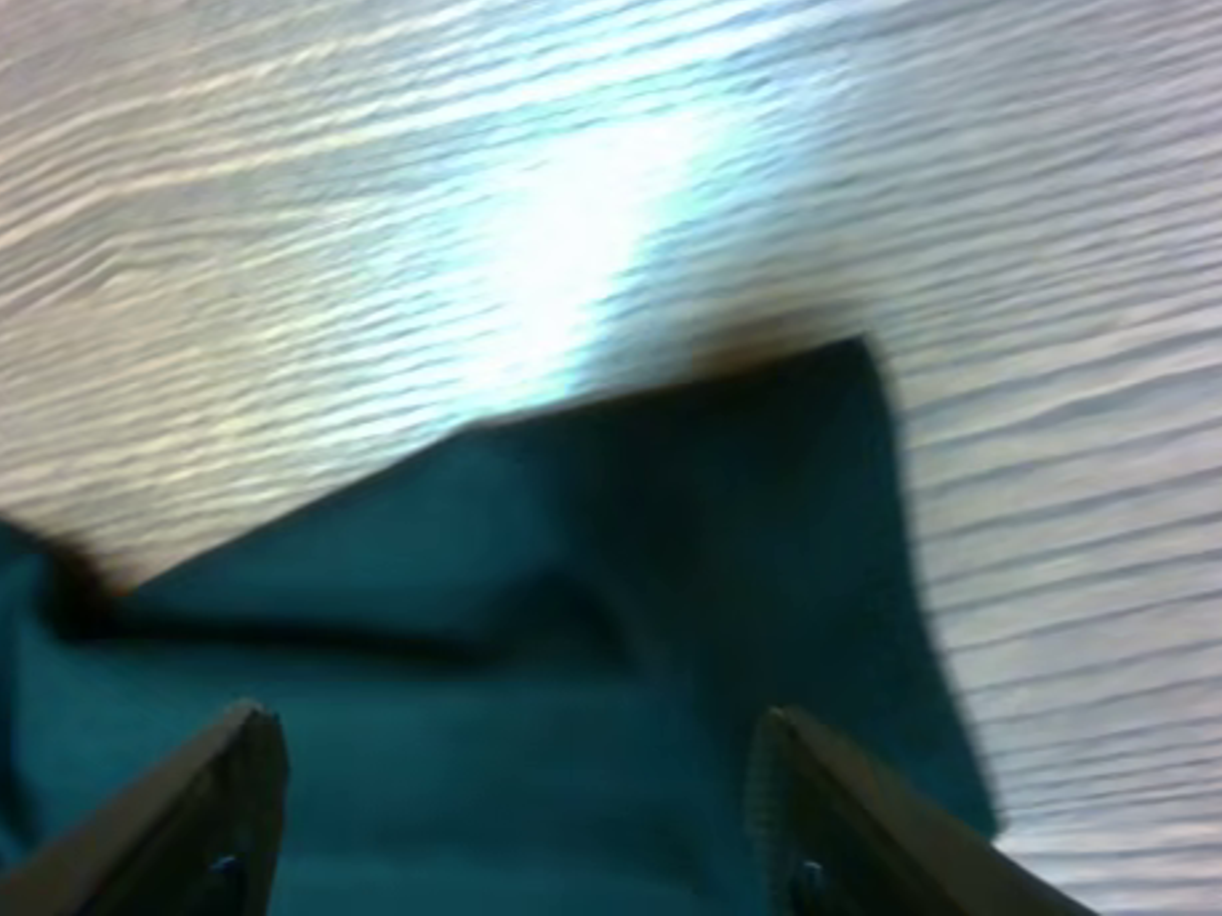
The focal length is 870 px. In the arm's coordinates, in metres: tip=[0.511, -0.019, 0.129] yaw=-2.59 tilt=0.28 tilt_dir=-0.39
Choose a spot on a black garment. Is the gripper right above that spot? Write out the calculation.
Black garment: at (517, 627)
Spot straight below the gripper: (603, 471)
Error right in the image ≈ -0.022 m
Error up in the image ≈ -0.045 m
Image right, in the arm's axes = (cos(yaw), sin(yaw)) = (cos(-2.59), sin(-2.59)) = (-0.852, -0.524)
Image up, in the arm's axes = (-sin(yaw), cos(yaw)) = (0.524, -0.852)
Move = error right × image right + error up × image up = -0.022 × (-0.852, -0.524) + (-0.045) × (0.524, -0.852) = (-0.005, 0.050) m
Target = tip + move = (0.511, -0.019) + (-0.005, 0.050) = (0.506, 0.031) m
Distance to move = √((-0.005)² + 0.050²) = 0.050 m
Lined up (within 0.02 m)? 0.050 ≥ 0.02, so no
